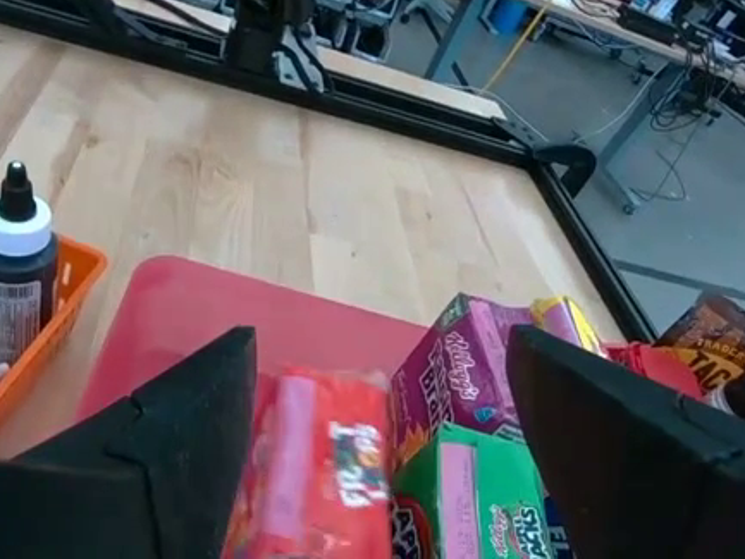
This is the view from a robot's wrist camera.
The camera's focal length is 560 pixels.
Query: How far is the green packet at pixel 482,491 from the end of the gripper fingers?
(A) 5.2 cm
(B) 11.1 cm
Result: (B)
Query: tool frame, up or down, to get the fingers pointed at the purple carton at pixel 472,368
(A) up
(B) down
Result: (B)
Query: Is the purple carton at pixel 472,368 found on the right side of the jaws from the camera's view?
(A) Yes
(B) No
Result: (A)
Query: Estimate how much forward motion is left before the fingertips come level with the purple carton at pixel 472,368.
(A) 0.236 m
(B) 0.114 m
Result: (B)
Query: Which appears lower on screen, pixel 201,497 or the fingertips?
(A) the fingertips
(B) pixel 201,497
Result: (B)
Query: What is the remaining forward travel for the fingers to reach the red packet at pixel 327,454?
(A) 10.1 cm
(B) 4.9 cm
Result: (B)
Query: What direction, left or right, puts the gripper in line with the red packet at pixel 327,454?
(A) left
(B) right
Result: (A)
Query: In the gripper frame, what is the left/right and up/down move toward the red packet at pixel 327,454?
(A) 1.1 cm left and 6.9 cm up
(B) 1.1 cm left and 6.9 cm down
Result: (B)
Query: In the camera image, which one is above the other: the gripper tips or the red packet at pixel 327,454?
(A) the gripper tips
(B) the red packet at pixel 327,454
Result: (A)
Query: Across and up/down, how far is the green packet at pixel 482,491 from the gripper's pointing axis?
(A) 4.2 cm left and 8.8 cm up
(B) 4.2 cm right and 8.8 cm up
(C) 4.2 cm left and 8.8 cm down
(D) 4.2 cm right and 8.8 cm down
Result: (D)
